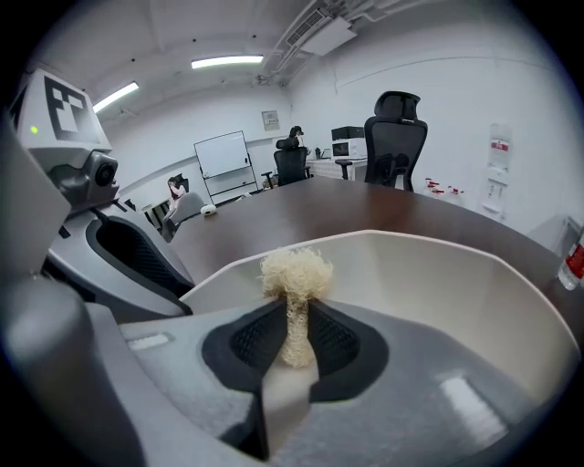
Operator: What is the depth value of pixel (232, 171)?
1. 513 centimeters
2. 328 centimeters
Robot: 2
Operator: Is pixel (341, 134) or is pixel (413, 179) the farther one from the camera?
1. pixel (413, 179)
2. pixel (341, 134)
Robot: 2
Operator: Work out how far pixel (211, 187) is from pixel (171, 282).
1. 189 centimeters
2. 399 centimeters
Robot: 2
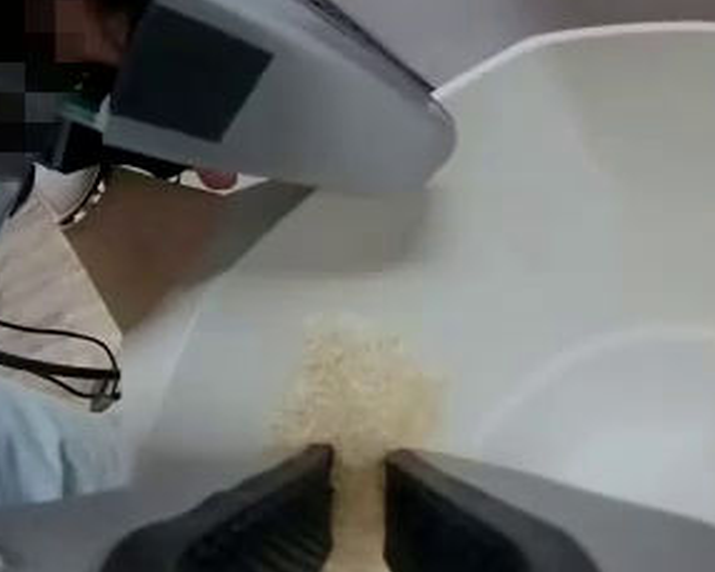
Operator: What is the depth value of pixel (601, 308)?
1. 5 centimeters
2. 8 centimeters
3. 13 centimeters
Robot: 3
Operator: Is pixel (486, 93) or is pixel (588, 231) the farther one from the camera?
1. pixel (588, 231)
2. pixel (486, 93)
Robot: 1
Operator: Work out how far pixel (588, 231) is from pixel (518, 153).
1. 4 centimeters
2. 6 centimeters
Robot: 1
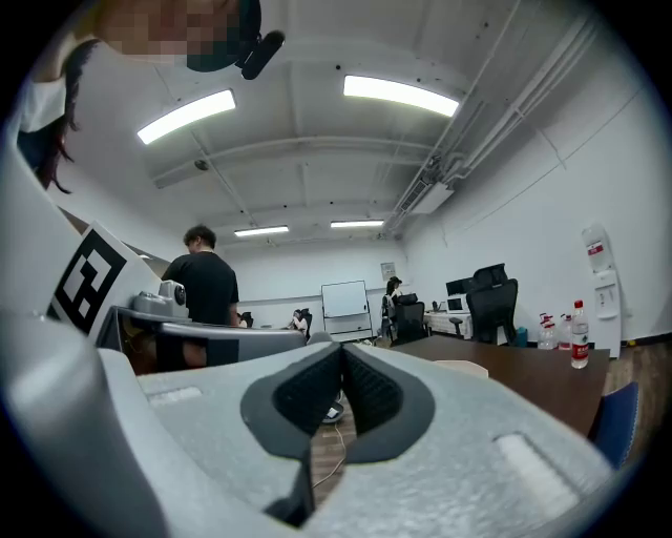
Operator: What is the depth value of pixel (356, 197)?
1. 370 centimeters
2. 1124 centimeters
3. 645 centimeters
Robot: 1
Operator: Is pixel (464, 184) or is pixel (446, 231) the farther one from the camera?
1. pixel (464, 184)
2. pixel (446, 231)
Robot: 2
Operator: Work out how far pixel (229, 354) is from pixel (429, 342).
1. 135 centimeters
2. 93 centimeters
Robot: 1
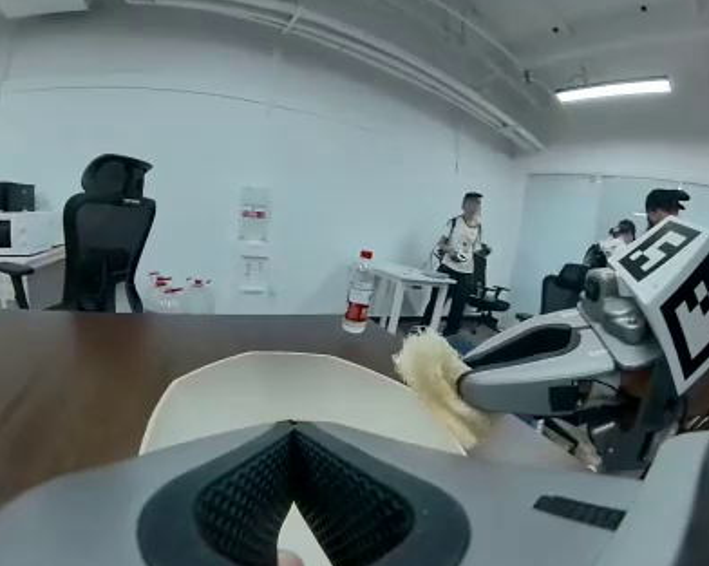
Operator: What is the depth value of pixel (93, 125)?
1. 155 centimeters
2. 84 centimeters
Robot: 1
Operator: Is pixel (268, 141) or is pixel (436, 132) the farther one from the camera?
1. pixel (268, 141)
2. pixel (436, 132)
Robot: 2
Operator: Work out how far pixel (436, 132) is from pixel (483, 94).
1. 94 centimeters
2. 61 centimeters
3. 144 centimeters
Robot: 1
